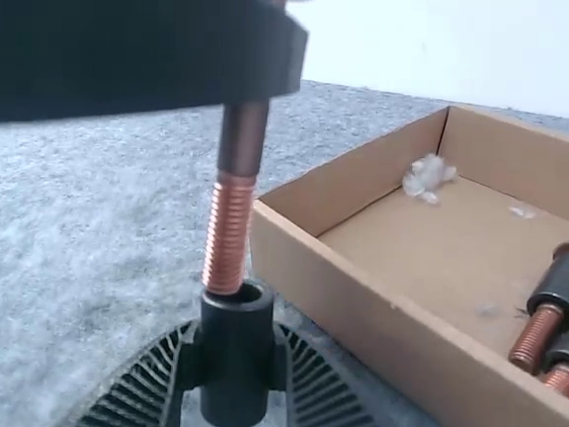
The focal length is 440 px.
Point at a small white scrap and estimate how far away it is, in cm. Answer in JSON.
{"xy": [429, 172], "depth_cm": 24.8}
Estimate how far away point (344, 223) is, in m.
0.230
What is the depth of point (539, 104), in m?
0.365
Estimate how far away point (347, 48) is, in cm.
42.4
